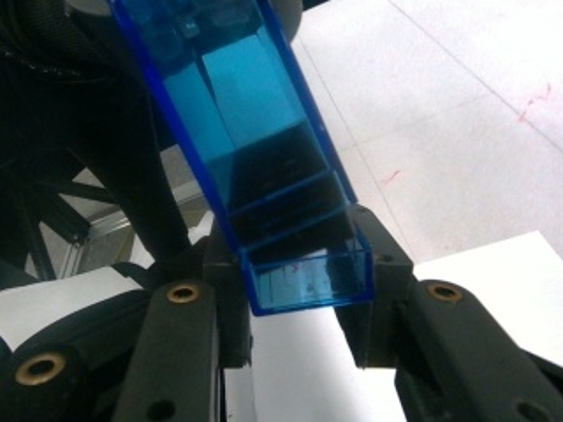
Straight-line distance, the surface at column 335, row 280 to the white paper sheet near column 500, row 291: 13.2 centimeters.
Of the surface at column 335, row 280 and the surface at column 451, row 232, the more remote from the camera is the surface at column 451, row 232.
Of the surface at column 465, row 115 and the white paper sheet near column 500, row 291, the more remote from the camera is the surface at column 465, row 115.
